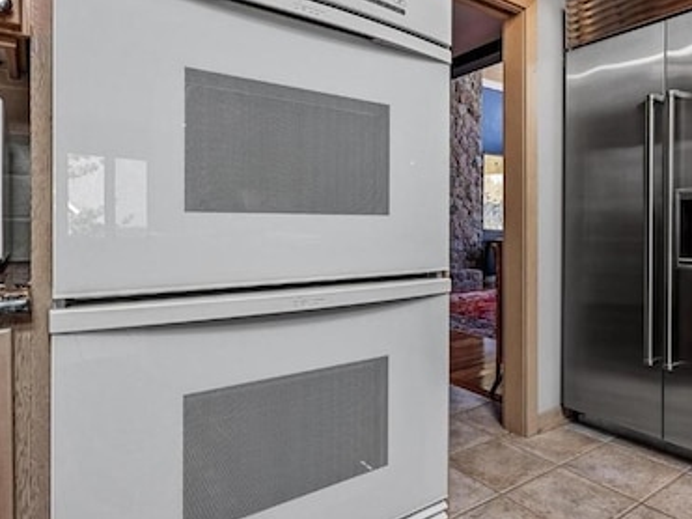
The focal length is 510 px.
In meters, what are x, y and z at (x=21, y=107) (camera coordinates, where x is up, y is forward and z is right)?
(0.36, 1.31, -0.74)

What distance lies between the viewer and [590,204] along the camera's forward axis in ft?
7.23

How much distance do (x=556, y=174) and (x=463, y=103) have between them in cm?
491

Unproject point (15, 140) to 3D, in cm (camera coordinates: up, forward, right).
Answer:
(29, 133, -77)

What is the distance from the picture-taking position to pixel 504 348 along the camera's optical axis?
2.41 meters

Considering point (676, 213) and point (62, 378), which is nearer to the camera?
point (62, 378)

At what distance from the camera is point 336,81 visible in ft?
3.28

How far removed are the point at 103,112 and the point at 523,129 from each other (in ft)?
6.20

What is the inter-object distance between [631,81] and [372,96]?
5.14 ft

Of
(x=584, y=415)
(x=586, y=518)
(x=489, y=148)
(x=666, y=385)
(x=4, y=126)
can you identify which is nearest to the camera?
(x=4, y=126)

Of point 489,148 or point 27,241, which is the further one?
point 489,148

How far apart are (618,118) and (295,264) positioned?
180 cm

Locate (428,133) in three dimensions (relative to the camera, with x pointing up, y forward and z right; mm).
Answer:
(288, 1124, 192)

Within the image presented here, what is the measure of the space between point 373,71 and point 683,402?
1.83m

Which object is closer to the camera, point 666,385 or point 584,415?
point 666,385

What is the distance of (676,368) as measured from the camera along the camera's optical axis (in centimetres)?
190

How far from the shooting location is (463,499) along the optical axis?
182cm

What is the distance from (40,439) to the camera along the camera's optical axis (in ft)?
2.71

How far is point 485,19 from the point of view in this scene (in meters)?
3.02

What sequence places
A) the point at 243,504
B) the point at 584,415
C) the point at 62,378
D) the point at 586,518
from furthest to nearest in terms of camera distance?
the point at 584,415, the point at 586,518, the point at 243,504, the point at 62,378

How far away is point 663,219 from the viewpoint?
1.89 meters

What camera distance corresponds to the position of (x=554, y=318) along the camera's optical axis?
2387 mm

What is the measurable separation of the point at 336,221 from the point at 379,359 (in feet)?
1.02
